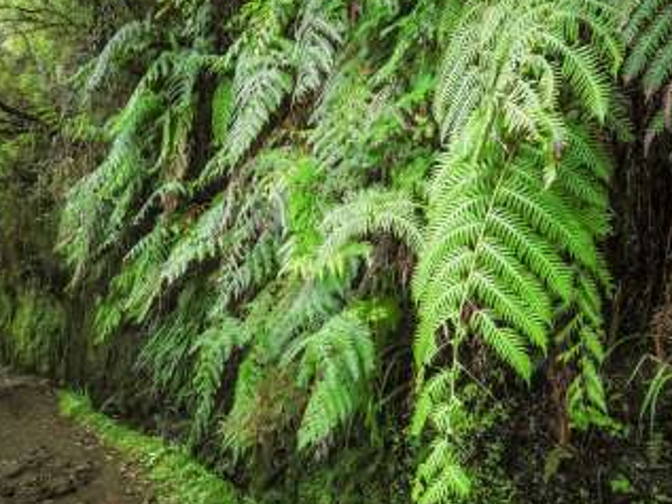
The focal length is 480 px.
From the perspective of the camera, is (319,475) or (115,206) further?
(115,206)

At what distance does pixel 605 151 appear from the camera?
1338mm

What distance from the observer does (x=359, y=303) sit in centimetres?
194

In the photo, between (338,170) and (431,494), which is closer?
(431,494)

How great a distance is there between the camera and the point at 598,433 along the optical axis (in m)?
1.56

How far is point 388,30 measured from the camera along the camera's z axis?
1943 mm

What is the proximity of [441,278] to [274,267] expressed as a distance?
1.51m

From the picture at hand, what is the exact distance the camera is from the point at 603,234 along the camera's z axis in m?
1.30

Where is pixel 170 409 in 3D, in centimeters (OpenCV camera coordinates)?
(-138, 132, 387)

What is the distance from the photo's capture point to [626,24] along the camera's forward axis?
1178mm

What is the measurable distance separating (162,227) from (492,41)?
2.55 meters

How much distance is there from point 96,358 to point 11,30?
13.8ft

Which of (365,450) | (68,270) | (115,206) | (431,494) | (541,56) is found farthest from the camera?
(68,270)

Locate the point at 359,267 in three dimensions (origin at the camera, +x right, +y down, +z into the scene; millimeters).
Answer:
(98, 76, 2158)

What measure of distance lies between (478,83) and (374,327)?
1.01m

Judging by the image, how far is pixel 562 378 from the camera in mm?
1572

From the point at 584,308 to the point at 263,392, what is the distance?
1535 mm

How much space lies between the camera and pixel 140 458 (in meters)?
3.70

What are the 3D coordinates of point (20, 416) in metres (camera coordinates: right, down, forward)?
(-3.26, 1.70, 4.72)

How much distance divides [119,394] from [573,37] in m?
4.67

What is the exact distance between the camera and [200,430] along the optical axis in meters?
3.36

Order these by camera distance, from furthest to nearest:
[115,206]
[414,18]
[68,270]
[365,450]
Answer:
[68,270] > [115,206] > [365,450] > [414,18]

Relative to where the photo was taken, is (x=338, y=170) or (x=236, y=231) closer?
(x=338, y=170)
